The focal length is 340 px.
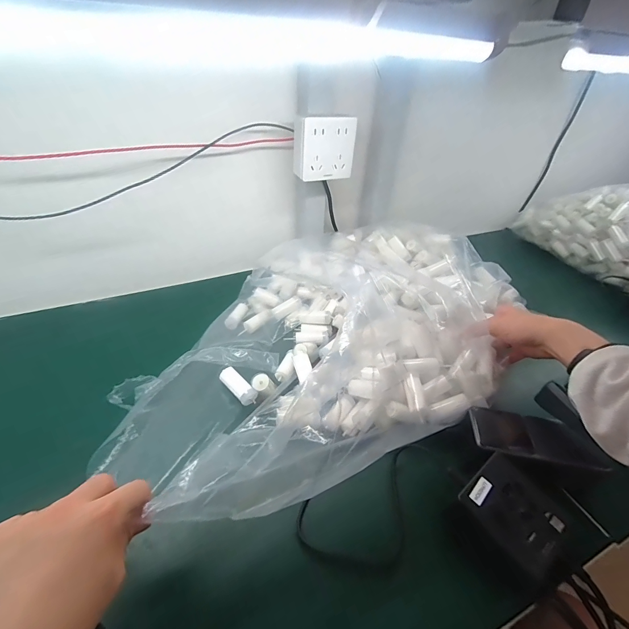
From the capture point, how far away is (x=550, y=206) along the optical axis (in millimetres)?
806

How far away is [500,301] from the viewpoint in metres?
0.499

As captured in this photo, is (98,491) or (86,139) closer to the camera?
(98,491)

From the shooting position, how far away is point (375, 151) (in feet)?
2.095

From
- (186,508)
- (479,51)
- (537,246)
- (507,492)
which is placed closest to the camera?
(186,508)

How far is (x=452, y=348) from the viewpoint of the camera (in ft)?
1.459

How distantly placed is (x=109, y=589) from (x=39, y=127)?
735mm

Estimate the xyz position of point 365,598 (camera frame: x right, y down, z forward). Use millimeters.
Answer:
(46, 256, 303)

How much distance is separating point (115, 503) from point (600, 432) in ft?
1.272

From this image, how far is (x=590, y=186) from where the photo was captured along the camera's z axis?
1259 millimetres

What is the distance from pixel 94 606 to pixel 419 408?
12.37 inches

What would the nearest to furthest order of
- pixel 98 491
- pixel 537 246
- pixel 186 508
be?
pixel 98 491 → pixel 186 508 → pixel 537 246

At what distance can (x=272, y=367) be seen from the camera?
17.54 inches

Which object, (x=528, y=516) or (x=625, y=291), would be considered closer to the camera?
(x=528, y=516)

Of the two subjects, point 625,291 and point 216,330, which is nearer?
point 216,330

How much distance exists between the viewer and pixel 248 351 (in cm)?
43.7

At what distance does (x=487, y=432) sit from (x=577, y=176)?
1331mm

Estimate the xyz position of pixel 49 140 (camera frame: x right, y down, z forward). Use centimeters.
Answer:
(-48.3, -31.8, 61.2)

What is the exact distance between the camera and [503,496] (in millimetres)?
297

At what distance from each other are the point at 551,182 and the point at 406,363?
4.586ft

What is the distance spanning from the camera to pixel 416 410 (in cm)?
37.7

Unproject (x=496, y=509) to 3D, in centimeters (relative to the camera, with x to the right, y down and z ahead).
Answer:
(15.6, 16.7, 28.7)

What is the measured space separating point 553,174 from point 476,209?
0.653 metres
